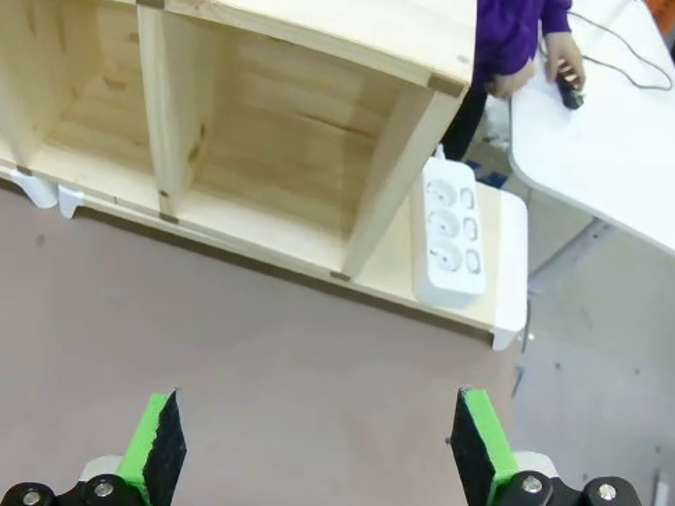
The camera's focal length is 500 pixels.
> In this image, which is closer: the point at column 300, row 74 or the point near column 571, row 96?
The point at column 300, row 74
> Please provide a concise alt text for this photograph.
A robotic gripper with green and black fingers is positioned before a wooden shelf unit with a white power strip at its end.
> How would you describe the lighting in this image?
The scene is brightly and fairly evenly lit, with the pale surfaces appearing very light.
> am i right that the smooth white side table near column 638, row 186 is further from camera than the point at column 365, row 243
Yes
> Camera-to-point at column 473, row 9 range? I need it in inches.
~12.8 inches
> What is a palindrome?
A palindrome is a word or phrase that reads the same forwards and backwards.
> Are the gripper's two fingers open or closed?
Open
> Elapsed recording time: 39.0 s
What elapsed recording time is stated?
39.0 s
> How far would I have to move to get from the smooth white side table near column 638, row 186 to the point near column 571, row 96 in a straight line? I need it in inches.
~8.5 inches
